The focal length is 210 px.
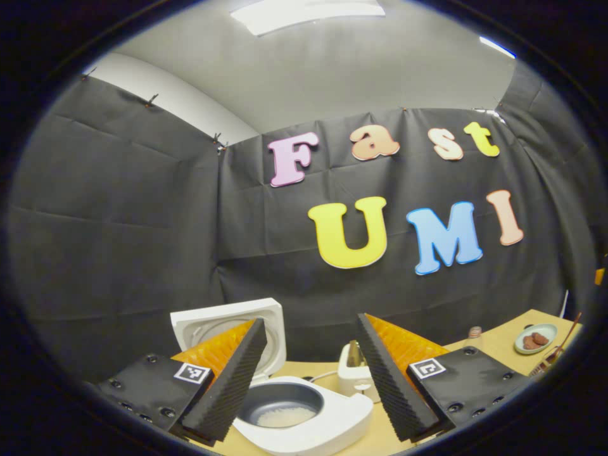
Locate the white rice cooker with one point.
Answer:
[336,424]

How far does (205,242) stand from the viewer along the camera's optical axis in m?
0.98

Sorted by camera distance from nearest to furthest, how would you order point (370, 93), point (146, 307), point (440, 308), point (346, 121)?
point (146, 307) → point (440, 308) → point (346, 121) → point (370, 93)

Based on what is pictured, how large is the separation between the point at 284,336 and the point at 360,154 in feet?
3.12

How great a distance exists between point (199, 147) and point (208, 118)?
4.554 ft

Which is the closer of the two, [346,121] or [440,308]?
[440,308]

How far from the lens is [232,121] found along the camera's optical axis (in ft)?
7.71

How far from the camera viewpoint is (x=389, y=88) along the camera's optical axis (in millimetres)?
1728

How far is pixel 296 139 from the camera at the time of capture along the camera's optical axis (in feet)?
3.53

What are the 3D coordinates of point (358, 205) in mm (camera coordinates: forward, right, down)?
(868, 240, -114)

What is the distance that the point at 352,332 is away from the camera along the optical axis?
765 millimetres

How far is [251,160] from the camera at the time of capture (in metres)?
1.13

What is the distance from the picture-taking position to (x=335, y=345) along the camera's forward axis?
0.77 meters

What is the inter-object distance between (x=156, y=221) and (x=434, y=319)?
1339 millimetres

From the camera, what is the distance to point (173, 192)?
0.85 m

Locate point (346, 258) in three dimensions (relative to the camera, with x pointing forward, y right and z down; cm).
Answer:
(83.4, 18.1, 14.5)

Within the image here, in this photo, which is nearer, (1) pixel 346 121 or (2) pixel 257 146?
(1) pixel 346 121

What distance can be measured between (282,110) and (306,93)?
0.49m
